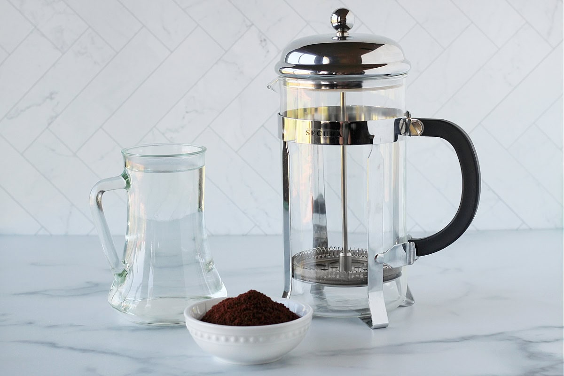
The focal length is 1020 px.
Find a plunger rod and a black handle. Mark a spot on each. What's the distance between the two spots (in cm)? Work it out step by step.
Plunger rod: pixel (344, 252), depth ≈ 81.3 cm
Black handle: pixel (467, 185), depth ≈ 78.1 cm
Difference across the image ≈ 10.7 cm
Depth difference = 81.3 − 78.1 = 3.2 cm
Distance = √(difference across the image² + depth difference²) = √(10.7² + 3.2²) = 11.2 cm
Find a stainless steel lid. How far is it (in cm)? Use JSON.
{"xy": [342, 54], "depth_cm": 75.5}
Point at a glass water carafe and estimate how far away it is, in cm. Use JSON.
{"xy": [160, 235], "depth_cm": 78.7}
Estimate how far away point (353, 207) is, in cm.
80.4
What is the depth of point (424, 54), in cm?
107.4
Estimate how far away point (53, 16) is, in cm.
106.4
